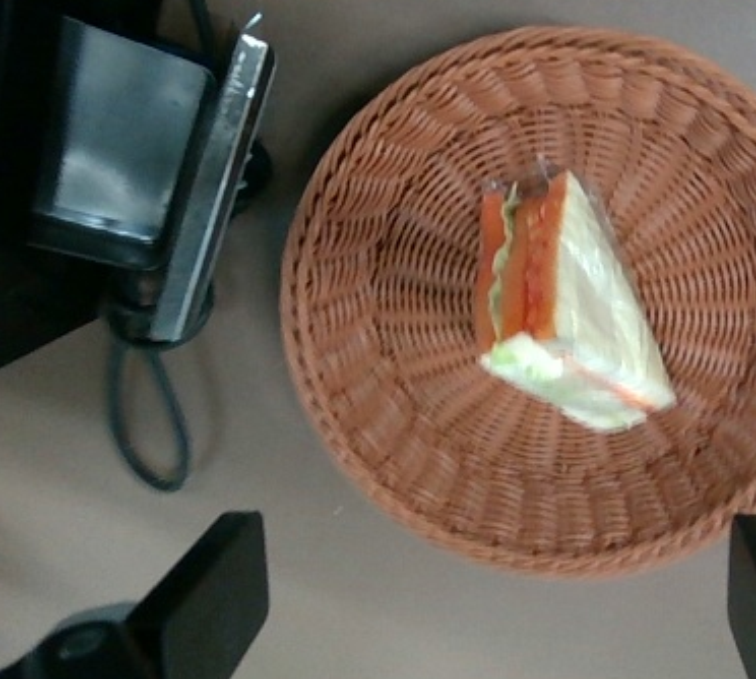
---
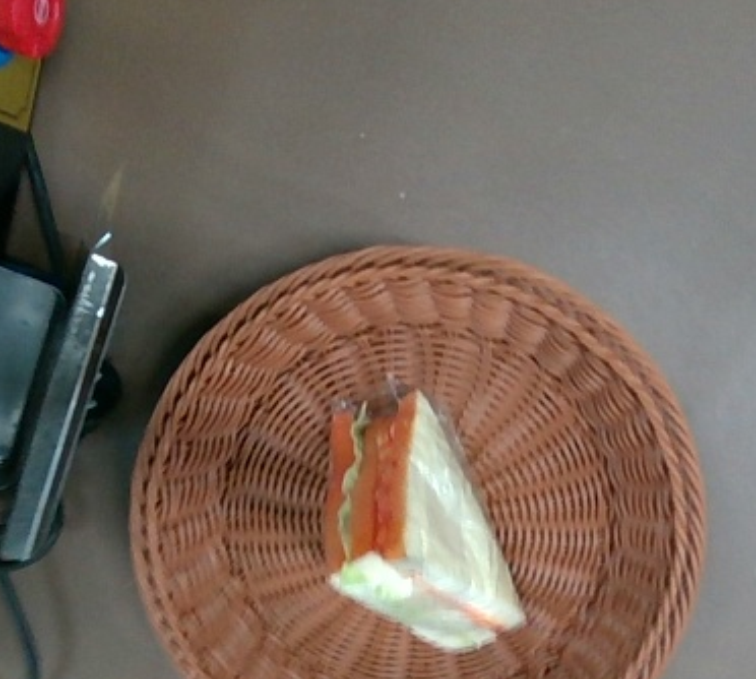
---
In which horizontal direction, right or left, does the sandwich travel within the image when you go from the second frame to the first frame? Right
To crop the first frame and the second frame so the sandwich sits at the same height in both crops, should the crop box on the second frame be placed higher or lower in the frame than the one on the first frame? Lower
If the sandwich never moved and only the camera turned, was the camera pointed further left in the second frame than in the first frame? No
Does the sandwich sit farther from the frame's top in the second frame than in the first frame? Yes
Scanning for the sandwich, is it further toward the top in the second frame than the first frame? No
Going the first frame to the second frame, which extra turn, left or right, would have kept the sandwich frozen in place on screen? Left
